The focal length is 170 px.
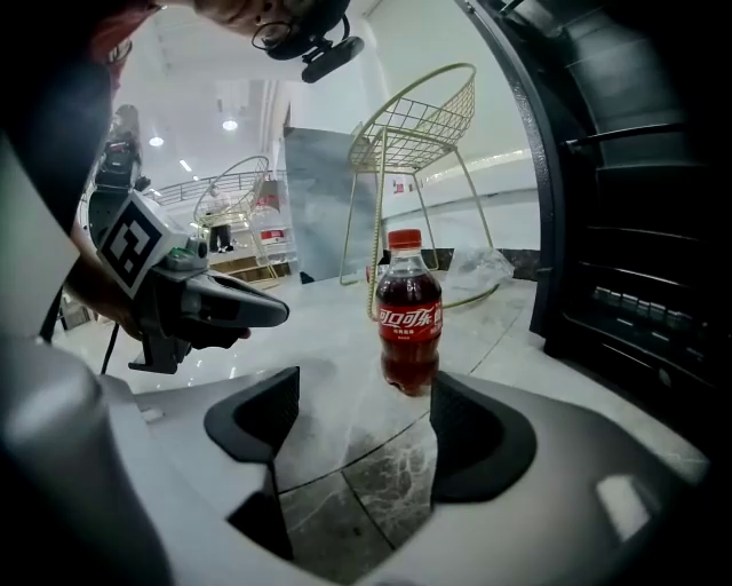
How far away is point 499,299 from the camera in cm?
33.5

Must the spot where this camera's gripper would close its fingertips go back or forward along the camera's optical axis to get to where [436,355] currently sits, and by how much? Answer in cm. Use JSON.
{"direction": "forward", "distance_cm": 4.2}

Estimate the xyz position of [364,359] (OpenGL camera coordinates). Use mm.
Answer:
(1, -96, -218)

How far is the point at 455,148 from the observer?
369 mm

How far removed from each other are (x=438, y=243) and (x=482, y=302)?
1.409 feet

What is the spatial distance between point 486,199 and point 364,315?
1.844 feet

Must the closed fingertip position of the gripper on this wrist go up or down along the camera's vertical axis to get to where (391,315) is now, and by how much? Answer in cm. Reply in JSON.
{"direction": "up", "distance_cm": 3.1}

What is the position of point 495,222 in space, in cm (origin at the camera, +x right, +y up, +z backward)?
(44.2, 21.7, -47.1)

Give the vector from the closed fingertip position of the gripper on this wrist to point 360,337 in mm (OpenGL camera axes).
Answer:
(2, -29, -171)

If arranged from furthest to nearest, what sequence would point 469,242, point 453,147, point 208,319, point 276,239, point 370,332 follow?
point 276,239, point 469,242, point 453,147, point 370,332, point 208,319

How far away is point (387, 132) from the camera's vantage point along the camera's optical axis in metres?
0.303

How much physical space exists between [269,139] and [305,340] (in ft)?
19.626

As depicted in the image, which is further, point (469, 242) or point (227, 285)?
point (469, 242)

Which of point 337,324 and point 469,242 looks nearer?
point 337,324

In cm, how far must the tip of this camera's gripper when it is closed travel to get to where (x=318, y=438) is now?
7.9

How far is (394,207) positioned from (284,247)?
0.820m

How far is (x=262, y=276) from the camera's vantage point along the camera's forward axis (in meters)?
1.138

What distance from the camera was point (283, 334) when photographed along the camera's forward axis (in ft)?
1.034

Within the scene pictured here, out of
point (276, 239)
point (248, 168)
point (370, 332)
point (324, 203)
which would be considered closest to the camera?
point (370, 332)

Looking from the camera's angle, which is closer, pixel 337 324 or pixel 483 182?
pixel 337 324

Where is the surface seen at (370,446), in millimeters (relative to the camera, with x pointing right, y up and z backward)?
(5, -122, -104)

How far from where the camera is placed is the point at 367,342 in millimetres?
259

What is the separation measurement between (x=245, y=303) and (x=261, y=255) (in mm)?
1201

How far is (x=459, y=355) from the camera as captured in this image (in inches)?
7.67

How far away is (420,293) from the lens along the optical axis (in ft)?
0.415

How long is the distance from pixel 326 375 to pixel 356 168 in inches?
23.61

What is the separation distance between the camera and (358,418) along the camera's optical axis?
0.432 feet
